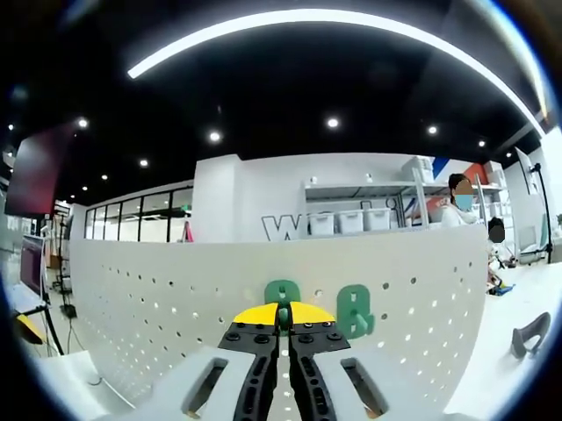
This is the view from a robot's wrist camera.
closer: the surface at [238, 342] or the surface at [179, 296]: the surface at [238, 342]
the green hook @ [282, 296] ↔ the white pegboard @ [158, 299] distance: 5.0 inches
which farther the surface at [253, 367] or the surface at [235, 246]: the surface at [235, 246]
